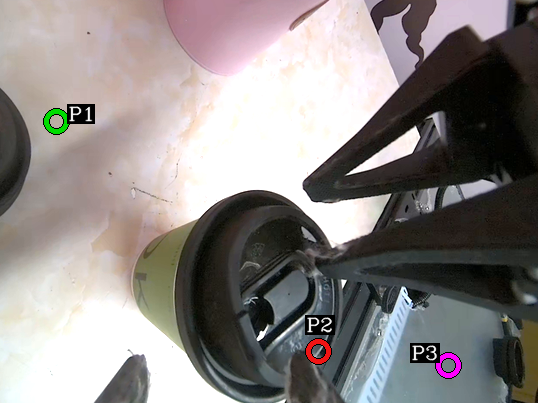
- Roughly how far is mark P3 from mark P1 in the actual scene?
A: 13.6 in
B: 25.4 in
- B
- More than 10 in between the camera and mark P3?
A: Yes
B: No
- A
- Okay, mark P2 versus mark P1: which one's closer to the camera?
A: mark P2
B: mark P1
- A
